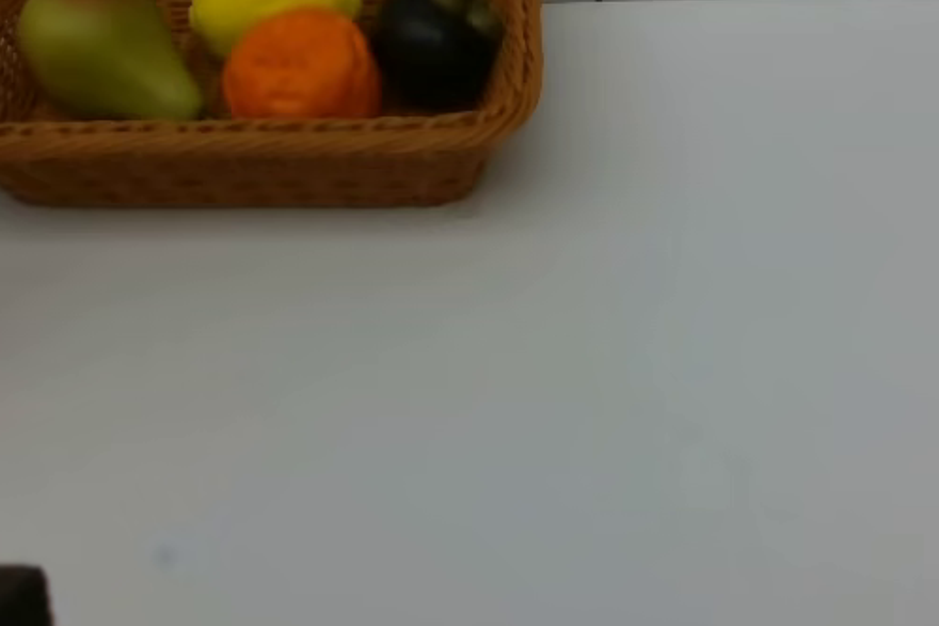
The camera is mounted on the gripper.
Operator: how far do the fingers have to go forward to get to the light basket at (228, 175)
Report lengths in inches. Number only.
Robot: 16.2
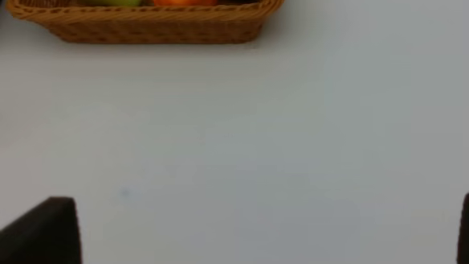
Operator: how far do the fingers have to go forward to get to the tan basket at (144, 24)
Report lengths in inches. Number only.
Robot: 16.2
